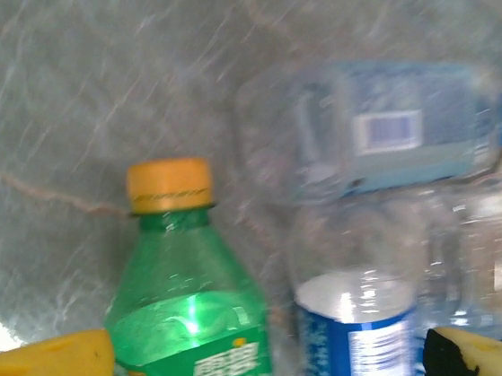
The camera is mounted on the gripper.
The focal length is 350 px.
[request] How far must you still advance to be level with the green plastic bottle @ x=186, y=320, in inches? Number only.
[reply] 0.7
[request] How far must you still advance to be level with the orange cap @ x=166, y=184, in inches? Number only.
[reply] 1.6
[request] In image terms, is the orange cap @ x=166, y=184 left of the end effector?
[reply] yes
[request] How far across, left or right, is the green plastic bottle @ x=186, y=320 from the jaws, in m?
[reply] left: 0.026
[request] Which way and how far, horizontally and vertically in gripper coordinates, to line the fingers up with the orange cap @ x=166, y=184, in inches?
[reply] left: 1.3, up: 1.2
